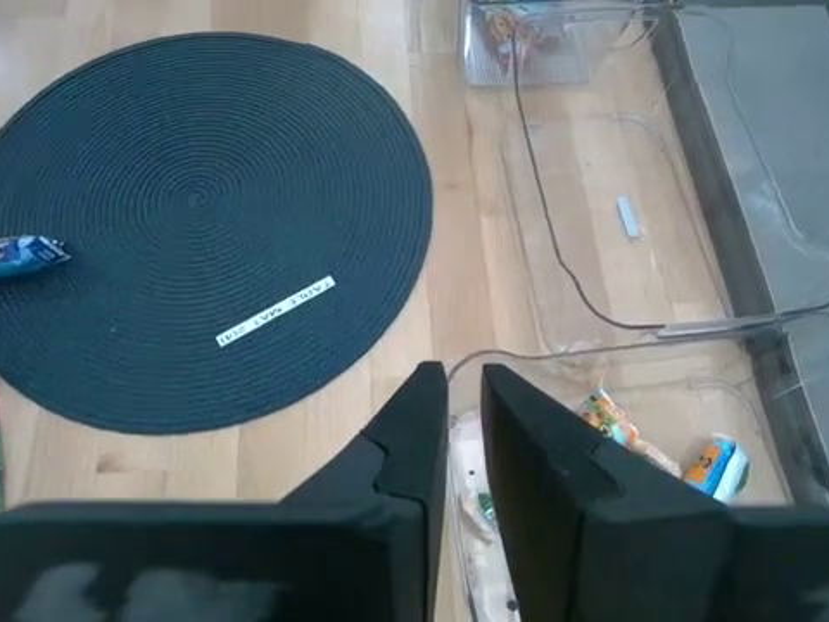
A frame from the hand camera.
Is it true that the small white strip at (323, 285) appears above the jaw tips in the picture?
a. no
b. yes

b. yes

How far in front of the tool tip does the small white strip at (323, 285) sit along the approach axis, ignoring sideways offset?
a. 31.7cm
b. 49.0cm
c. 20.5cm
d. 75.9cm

a. 31.7cm

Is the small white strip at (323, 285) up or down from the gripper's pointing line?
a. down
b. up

a. down

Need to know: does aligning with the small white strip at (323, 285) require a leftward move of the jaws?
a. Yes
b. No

a. Yes

